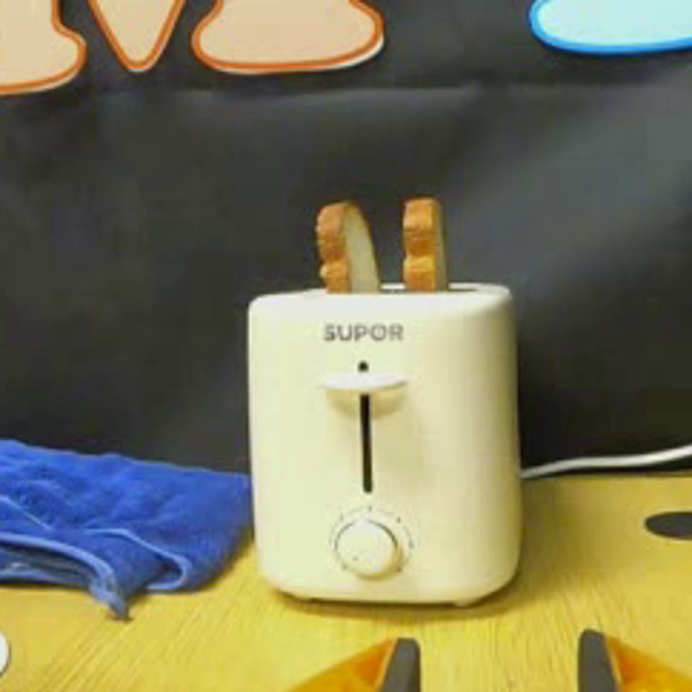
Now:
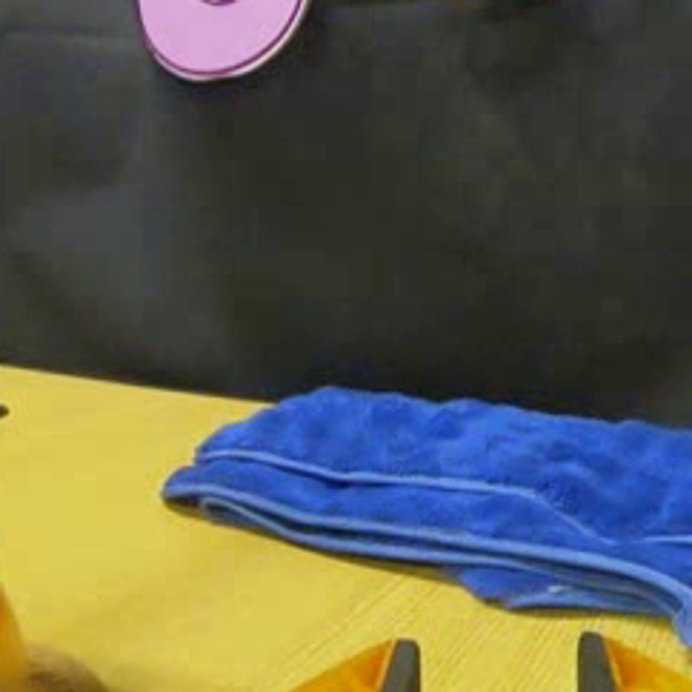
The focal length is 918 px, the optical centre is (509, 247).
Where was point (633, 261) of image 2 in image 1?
[127, 326]
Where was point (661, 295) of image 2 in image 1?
[151, 355]
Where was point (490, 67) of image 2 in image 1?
[21, 159]
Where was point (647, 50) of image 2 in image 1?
[147, 149]
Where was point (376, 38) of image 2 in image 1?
out of view
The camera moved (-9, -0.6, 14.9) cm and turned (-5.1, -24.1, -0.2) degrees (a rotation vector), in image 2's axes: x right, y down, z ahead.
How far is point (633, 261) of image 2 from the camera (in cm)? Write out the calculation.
Match in image 1: (127, 326)
Lens distortion: too large to triangulate
Depth by eye ≈ 69.1 cm
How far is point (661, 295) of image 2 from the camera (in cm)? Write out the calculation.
Match in image 1: (151, 355)
Lens distortion: too large to triangulate
Depth by eye ≈ 68.7 cm
